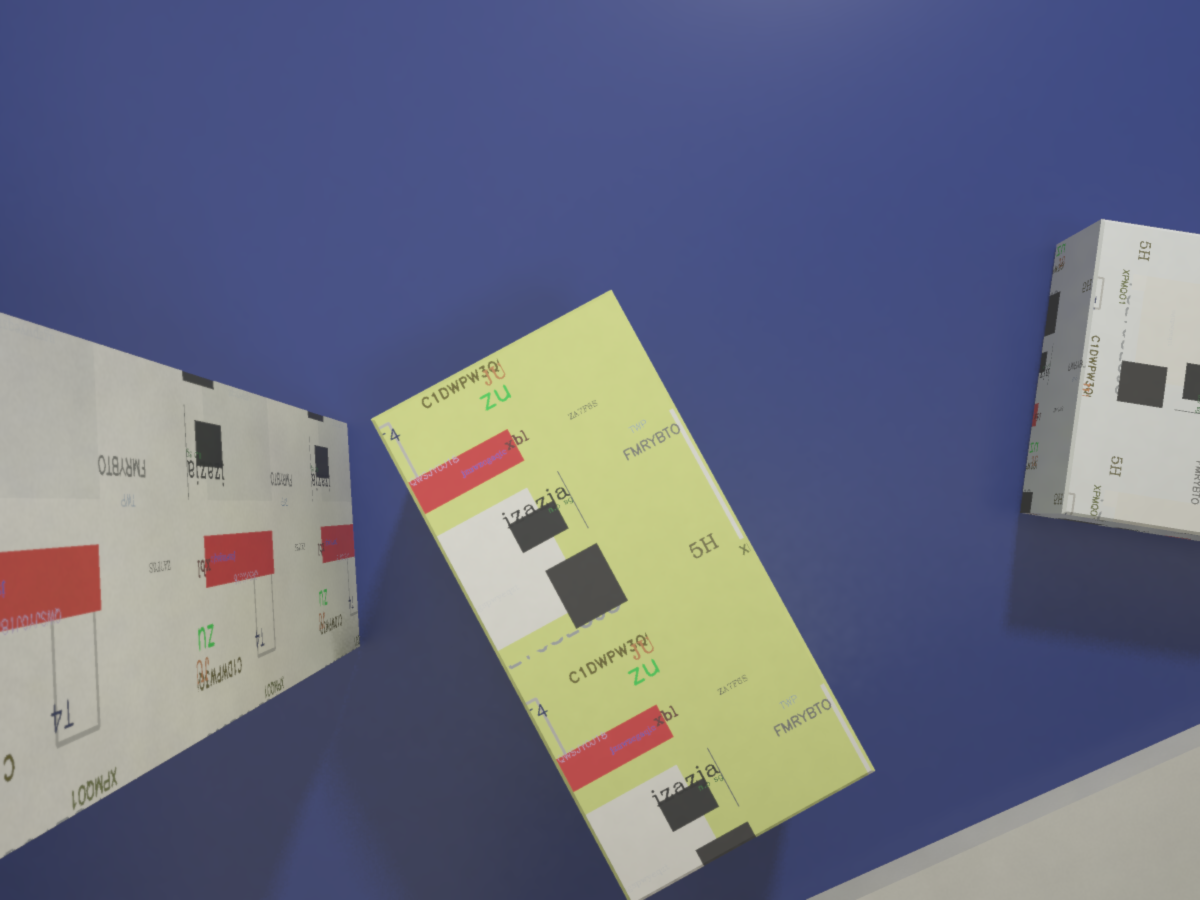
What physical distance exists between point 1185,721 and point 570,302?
0.724 feet

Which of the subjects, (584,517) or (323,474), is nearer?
(584,517)

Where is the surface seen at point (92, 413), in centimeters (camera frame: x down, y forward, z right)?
(-0.5, 15.7, -7.5)

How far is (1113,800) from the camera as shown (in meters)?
0.300

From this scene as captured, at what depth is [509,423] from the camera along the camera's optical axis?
0.791 ft

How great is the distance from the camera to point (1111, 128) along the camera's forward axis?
32.3 cm

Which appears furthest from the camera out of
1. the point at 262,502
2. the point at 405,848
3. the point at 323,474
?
the point at 405,848

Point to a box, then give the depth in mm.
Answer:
[622, 597], 239 mm

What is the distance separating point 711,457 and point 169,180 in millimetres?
184

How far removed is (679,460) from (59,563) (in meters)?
0.133

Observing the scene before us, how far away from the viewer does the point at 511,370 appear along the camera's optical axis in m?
0.242

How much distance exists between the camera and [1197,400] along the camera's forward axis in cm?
28.9

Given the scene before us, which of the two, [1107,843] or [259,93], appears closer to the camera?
[1107,843]

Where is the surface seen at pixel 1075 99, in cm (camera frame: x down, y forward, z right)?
(-10.7, 32.4, 14.5)

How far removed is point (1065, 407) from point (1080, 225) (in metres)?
0.064

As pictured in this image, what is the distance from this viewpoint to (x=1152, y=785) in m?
0.300

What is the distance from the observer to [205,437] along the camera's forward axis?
202 mm

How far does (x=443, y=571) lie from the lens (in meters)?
0.316
